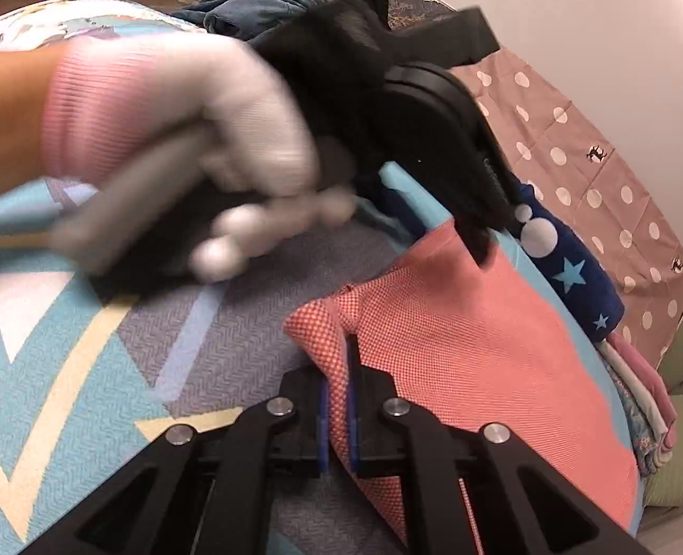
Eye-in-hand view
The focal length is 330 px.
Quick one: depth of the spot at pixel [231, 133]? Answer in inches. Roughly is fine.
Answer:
4 inches
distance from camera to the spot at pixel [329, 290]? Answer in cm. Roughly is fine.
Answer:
16 centimetres
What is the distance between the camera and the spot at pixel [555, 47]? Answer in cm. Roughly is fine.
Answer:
84 centimetres
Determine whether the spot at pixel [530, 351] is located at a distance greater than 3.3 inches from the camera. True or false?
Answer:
true
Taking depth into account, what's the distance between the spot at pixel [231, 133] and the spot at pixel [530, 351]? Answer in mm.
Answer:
224 millimetres
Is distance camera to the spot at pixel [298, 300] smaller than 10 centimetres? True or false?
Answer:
false
